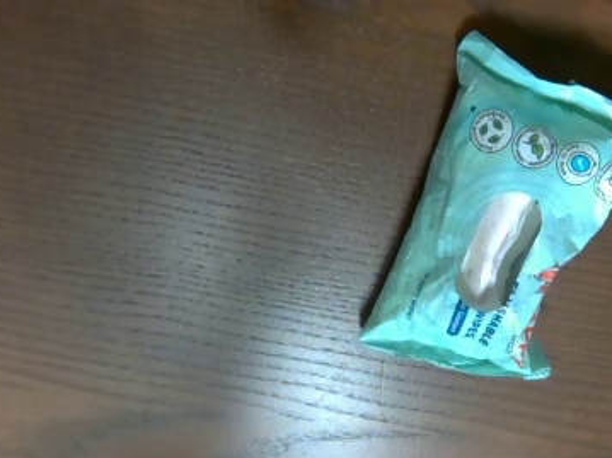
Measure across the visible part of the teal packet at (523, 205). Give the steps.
Real size ≈ 11.5 cm
Endpoints: (445, 367), (582, 87)
Size in the image = √((582 − 445)² + (367 − 87)²) = 312 px
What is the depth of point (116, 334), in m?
0.25
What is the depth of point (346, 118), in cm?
20.9
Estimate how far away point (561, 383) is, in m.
0.27
